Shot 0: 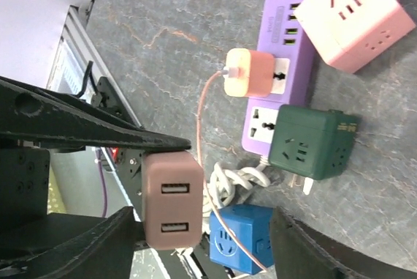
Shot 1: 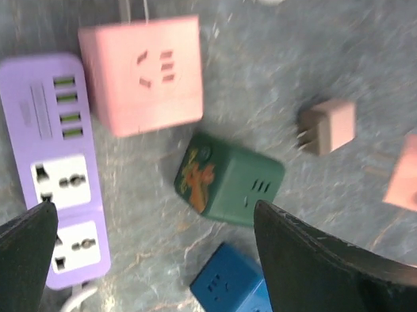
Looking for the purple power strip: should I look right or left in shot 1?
left
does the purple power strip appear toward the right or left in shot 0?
right
